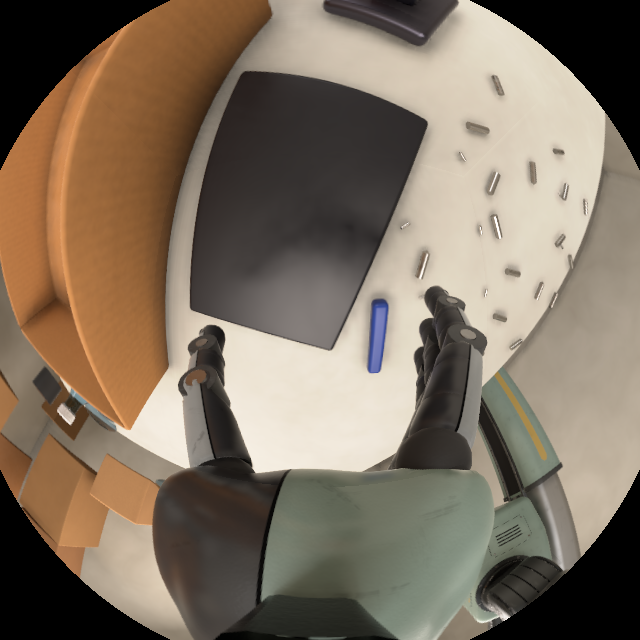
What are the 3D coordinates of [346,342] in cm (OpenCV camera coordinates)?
(2.8, 2.4, 22.4)

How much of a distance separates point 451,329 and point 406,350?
0.168 m

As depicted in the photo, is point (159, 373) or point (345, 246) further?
point (159, 373)

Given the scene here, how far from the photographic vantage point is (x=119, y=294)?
11.3 centimetres

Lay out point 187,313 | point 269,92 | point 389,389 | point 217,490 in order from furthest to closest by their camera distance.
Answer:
1. point 389,389
2. point 187,313
3. point 269,92
4. point 217,490

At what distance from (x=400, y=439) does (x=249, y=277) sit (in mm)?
392

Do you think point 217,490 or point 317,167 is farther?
point 317,167

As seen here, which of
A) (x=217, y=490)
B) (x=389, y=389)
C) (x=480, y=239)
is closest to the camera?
(x=217, y=490)

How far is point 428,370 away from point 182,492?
10.5 cm

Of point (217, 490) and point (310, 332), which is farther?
point (310, 332)

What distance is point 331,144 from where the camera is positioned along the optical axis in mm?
118

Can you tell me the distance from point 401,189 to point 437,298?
0.094 meters

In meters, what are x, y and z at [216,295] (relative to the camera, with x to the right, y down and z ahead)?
(-0.098, -0.023, 0.185)

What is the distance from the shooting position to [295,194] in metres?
0.140

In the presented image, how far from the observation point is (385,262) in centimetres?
17.7

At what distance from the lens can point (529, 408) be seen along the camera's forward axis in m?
0.341

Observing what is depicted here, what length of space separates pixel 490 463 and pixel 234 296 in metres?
2.007

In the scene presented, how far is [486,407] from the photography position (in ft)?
1.539

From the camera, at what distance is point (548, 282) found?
0.171 m

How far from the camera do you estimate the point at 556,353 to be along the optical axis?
85.0 cm

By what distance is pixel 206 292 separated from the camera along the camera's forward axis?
18.3 cm

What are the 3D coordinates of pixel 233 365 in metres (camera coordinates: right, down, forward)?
(-0.108, 0.057, 0.247)
